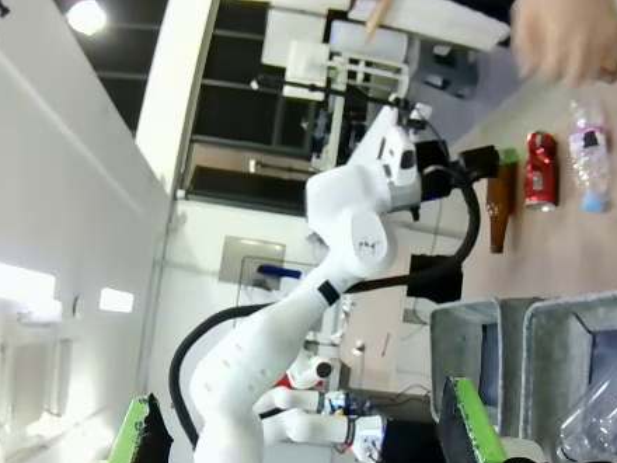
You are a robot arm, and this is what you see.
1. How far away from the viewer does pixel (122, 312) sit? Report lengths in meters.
4.235 m.
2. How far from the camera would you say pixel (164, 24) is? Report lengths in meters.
5.158 m.
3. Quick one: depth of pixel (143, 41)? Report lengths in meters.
5.092 m.
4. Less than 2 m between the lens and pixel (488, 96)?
Nope.
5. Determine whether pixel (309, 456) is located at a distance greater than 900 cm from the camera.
Nope.
